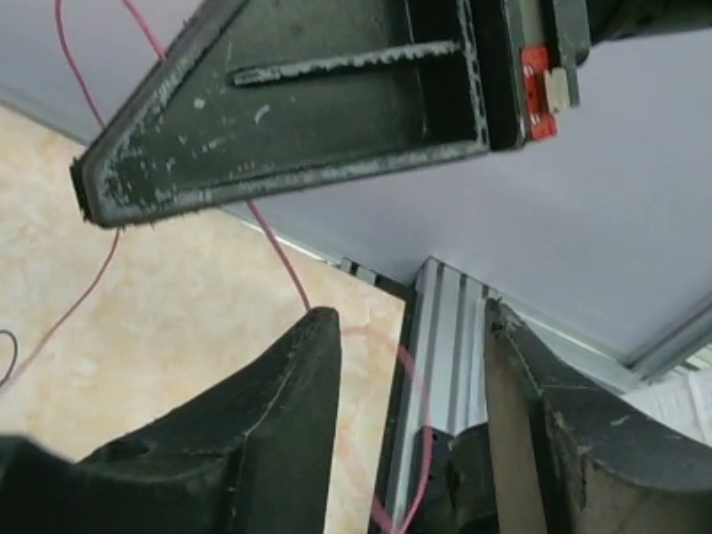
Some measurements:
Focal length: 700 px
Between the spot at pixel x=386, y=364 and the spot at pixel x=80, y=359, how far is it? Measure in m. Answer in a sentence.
The direct distance between the spot at pixel x=80, y=359 and the spot at pixel x=386, y=364 works out to 0.267 metres.
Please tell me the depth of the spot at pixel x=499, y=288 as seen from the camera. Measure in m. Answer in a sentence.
The distance from the camera to the spot at pixel x=499, y=288 is 0.792 metres.
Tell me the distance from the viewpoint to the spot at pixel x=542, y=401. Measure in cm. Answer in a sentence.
In camera coordinates, the spot at pixel x=542, y=401 has a depth of 9.0 centimetres.
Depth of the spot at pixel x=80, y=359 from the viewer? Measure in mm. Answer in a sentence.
The spot at pixel x=80, y=359 is at a depth of 529 millimetres.
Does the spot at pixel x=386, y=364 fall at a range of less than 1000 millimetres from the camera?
Yes.
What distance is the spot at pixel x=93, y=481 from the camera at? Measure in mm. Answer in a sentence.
Along the camera's viewing axis, the spot at pixel x=93, y=481 is 44 millimetres out.
